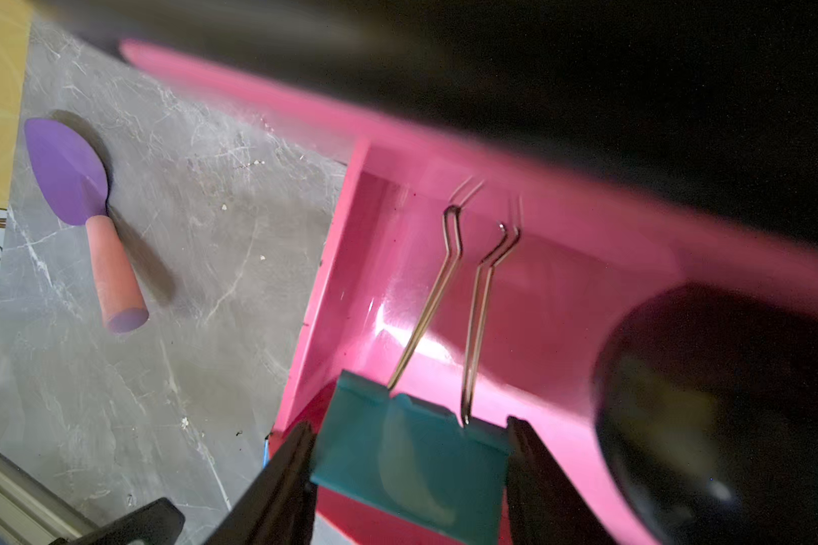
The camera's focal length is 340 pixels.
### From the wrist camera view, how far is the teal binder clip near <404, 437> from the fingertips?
1.2 cm

